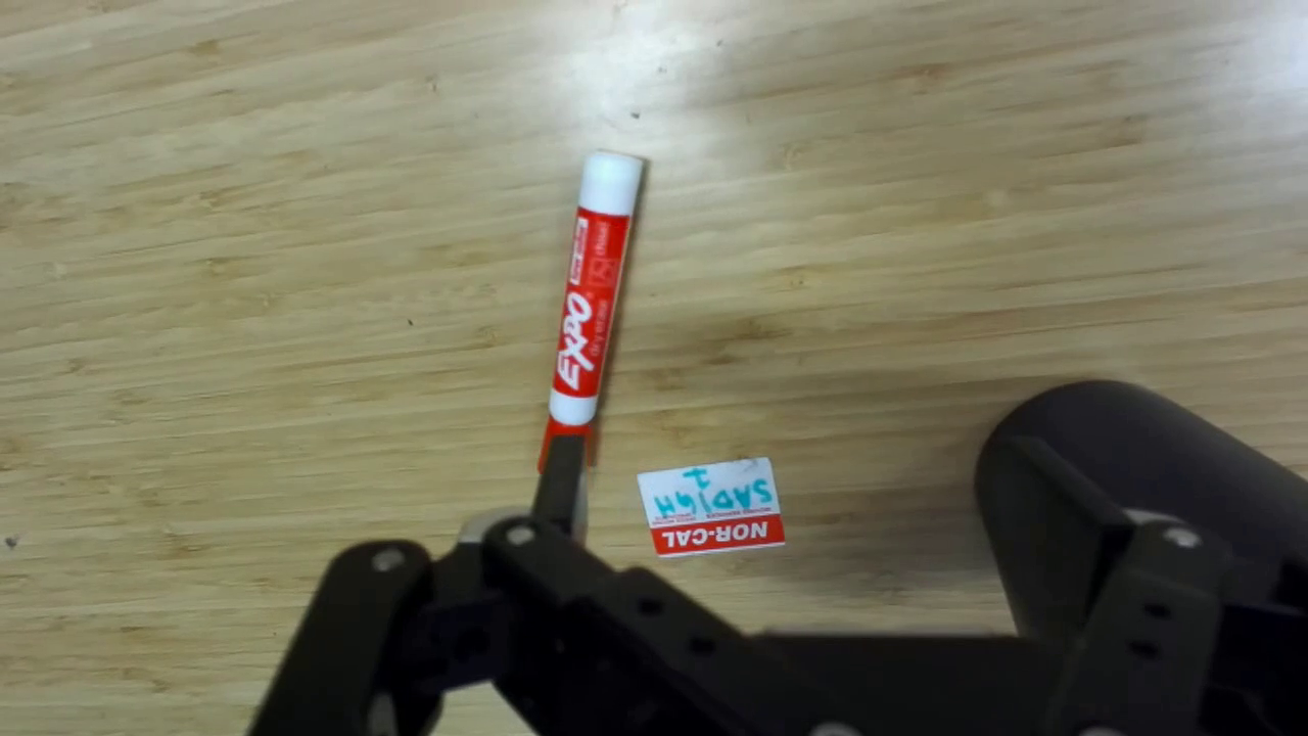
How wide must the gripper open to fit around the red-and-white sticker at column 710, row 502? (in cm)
Approximately 5.1 centimetres.
